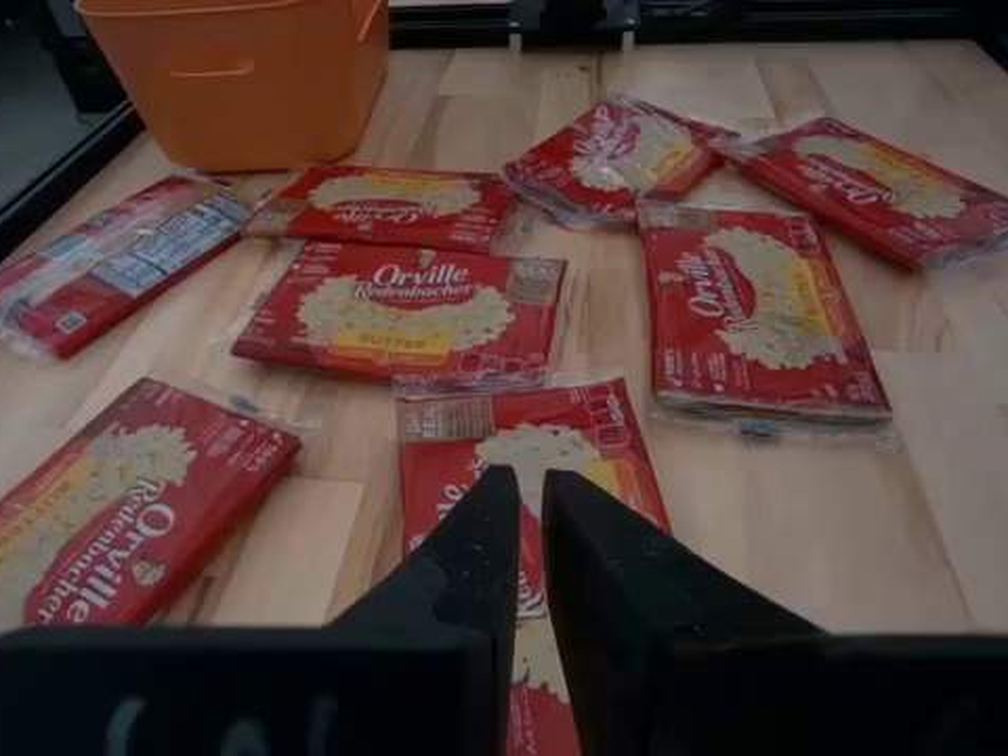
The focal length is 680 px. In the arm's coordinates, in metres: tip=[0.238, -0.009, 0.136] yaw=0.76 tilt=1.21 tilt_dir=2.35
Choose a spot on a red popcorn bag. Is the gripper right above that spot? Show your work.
Red popcorn bag: pixel (78, 284)
Where the gripper would land: below the image
Error right in the image ≈ -0.252 m
Error up in the image ≈ 0.269 m
Image right, in the arm's axes = (cos(yaw), sin(yaw)) = (cos(0.76), sin(0.76)) = (0.725, 0.689)
Image up, in the arm's axes = (-sin(yaw), cos(yaw)) = (-0.689, 0.725)
Move = error right × image right + error up × image up = -0.252 × (0.725, 0.689) + 0.269 × (-0.689, 0.725) = (-0.368, 0.021) m
Target = tip + move = (0.238, -0.009) + (-0.368, 0.021) = (-0.130, 0.012) m
Length of the move = √((-0.368)² + 0.021²) = 0.369 m
Lined up (within 0.02 m)? 0.369 ≥ 0.02, so no
